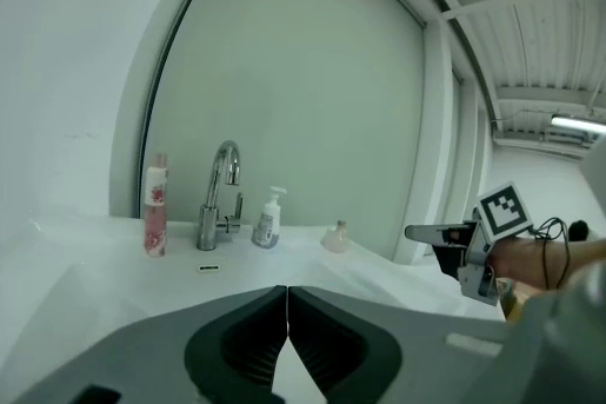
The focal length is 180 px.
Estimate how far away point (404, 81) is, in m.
0.892
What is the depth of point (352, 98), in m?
0.743
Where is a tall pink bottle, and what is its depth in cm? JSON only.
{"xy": [154, 205], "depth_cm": 30.0}
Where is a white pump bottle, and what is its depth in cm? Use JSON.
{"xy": [268, 219], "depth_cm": 46.3}
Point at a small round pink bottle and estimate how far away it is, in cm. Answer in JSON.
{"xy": [335, 238], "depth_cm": 59.2}
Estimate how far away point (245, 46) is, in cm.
50.9
